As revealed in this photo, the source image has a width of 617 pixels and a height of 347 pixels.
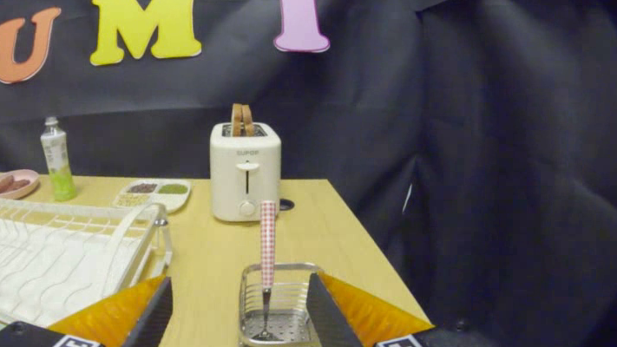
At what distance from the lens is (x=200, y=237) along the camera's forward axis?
41.8cm

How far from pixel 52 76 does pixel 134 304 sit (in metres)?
0.92

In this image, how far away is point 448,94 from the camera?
73.6 cm

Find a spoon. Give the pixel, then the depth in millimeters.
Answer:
[268,247], 209 millimeters

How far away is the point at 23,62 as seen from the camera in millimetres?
462

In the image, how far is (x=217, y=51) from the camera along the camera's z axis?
677 millimetres

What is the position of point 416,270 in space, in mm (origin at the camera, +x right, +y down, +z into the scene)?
(388, 370, 858)

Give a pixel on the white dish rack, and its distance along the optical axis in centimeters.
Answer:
[27, 256], 23.2 centimeters

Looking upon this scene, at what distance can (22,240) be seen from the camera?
0.26 meters

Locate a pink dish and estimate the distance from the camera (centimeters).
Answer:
(9, 184), 43.0 centimeters

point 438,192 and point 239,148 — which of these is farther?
point 438,192

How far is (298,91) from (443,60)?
18.90 inches

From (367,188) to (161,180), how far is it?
0.63 m

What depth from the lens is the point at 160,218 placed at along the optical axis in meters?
0.33

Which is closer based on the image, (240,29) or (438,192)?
(240,29)

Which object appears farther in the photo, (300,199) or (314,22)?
(314,22)

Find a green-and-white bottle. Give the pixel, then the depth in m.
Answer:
[57,158], 0.421 m

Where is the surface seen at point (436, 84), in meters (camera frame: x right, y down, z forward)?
(0.427, -0.313, 0.783)

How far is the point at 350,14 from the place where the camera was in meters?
0.73

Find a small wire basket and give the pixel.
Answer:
(287, 336)

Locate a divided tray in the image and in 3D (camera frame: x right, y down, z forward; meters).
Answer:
(154, 193), at (-0.328, 0.050, 0.533)

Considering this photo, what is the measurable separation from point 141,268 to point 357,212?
0.75 meters

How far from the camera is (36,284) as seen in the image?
194 mm
